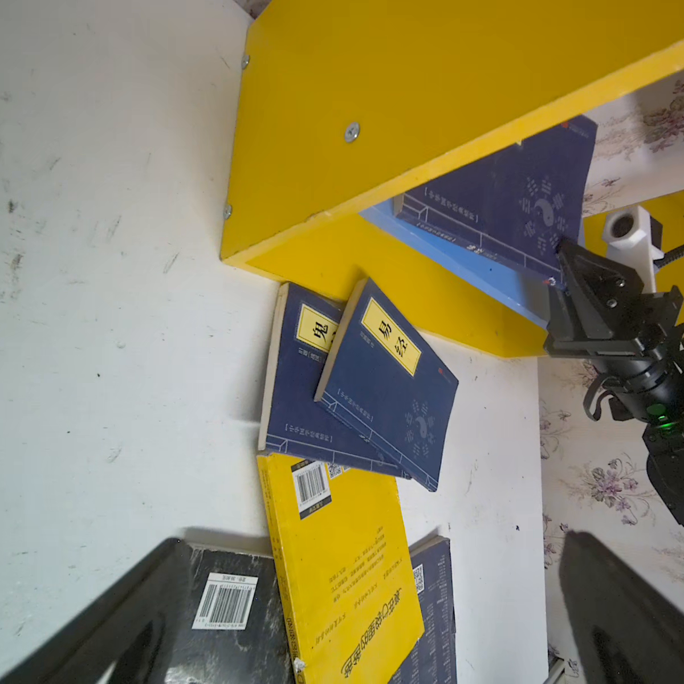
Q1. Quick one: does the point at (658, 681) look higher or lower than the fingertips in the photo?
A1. lower

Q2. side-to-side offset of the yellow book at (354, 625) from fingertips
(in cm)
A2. 1.8cm to the left

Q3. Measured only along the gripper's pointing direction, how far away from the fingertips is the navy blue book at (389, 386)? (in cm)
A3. 25.8cm

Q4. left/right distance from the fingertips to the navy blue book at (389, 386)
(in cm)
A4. 1.3cm to the right

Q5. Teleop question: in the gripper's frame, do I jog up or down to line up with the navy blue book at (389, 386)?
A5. down

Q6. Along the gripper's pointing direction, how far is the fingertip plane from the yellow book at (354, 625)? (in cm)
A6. 12.1cm

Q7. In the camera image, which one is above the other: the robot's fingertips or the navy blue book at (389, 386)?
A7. the navy blue book at (389, 386)

